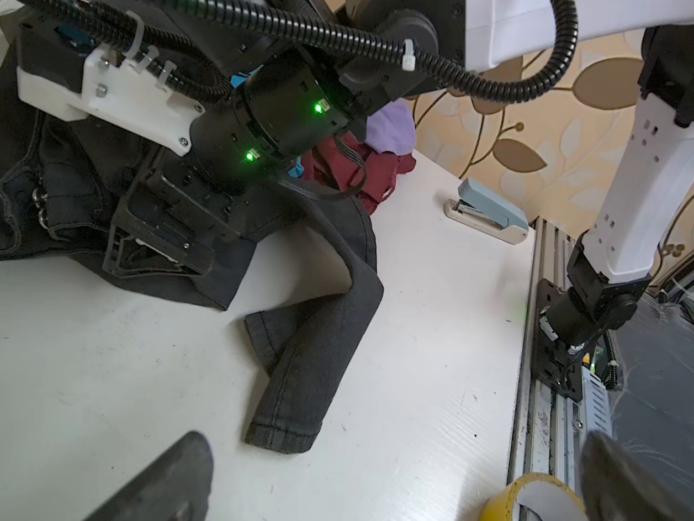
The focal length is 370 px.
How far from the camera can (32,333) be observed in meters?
0.315

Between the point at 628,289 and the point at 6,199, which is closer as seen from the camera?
the point at 6,199

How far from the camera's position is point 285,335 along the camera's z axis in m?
0.367

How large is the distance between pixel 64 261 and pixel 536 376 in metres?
0.505

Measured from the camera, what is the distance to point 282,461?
1.012ft

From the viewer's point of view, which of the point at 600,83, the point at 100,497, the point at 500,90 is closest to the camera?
the point at 500,90

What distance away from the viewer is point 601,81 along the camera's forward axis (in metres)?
0.574

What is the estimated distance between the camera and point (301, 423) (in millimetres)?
313

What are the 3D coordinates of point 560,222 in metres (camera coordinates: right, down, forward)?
(0.454, -0.075, 0.725)

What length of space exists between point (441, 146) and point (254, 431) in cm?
64.1

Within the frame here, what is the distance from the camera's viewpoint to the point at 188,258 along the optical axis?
28.3 centimetres

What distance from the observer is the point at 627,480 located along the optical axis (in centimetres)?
7.0

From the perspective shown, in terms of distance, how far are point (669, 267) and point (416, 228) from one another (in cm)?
53.9

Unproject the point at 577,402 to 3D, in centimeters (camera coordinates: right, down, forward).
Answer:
(29.0, 16.7, 43.6)

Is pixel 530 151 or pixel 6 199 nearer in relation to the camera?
pixel 6 199

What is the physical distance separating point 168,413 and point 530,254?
0.575m

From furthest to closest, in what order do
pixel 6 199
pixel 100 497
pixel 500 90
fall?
1. pixel 6 199
2. pixel 100 497
3. pixel 500 90

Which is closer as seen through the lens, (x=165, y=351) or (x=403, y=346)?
(x=165, y=351)

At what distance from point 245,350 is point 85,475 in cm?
12.7

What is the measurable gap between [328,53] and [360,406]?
28.0 cm

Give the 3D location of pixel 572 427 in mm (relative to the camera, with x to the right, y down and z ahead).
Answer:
(266, 184, 411)

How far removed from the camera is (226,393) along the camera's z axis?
12.96 inches

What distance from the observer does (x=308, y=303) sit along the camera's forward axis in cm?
40.3
